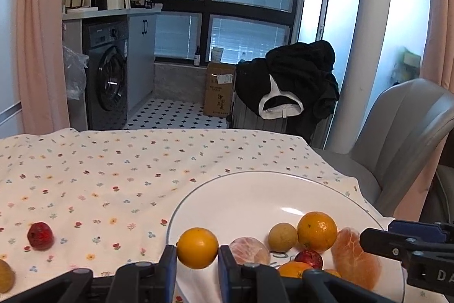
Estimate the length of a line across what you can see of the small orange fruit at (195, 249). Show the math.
Actual size ≈ 2.3 cm
Edges: (187, 266), (206, 229)
Size in pixels = sqrt((206 - 187)^2 + (266 - 229)^2) = 42 px
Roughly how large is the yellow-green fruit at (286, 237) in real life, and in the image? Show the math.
Actual size ≈ 2.7 cm
Edges: (267, 237), (297, 237)
Size in pixels = 297 - 267 = 30 px
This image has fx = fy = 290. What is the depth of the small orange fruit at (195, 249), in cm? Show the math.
Depth = focal length * actual size / size in pixels = 290 * 2.3 / 42 = 15.9 cm
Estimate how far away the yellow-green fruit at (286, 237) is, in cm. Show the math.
Depth = focal length * actual size / size in pixels = 290 * 2.7 / 30 = 26.1 cm
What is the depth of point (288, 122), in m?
1.131
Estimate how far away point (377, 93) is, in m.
0.996
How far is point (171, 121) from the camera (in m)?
2.256
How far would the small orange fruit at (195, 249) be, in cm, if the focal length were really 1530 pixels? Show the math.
Depth = focal length * actual size / size in pixels = 1530 * 2.3 / 42 = 83.8 cm
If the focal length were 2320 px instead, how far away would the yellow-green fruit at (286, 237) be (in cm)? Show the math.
Depth = focal length * actual size / size in pixels = 2320 * 2.7 / 30 = 208.8 cm
